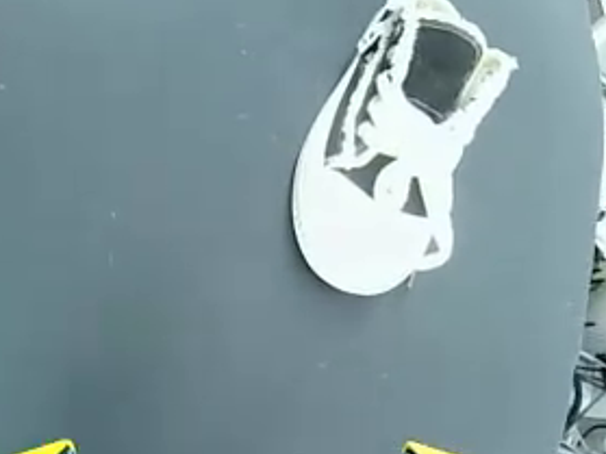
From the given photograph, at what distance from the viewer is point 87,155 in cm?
29.2

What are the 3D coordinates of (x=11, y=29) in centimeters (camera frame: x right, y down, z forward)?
(-23.6, -17.9, 30.7)

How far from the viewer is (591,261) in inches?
14.93

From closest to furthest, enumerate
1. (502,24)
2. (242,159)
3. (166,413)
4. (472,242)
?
1. (166,413)
2. (242,159)
3. (472,242)
4. (502,24)

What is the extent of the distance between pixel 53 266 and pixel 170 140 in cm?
11.8

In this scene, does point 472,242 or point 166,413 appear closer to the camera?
point 166,413

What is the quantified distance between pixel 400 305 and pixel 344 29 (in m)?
0.236

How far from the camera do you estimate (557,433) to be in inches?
12.71

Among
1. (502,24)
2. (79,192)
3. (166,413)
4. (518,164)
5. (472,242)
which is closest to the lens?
(166,413)

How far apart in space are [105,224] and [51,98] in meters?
0.113

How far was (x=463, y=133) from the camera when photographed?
0.268 metres

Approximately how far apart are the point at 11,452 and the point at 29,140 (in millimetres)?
220

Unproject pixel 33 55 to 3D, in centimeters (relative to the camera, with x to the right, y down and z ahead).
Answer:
(-20.8, -14.6, 30.4)

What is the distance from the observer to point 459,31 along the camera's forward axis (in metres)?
0.271

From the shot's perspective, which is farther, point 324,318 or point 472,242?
point 472,242

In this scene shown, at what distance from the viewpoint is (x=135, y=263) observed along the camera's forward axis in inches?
11.01

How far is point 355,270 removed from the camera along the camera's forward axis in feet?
0.953

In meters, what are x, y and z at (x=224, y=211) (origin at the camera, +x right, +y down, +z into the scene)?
(-0.052, -0.011, 0.303)

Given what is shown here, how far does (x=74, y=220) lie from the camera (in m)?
0.278

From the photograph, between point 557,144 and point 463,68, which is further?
point 557,144

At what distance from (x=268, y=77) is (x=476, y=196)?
0.190m

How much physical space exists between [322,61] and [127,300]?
238 mm

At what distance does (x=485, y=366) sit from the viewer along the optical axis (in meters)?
0.320
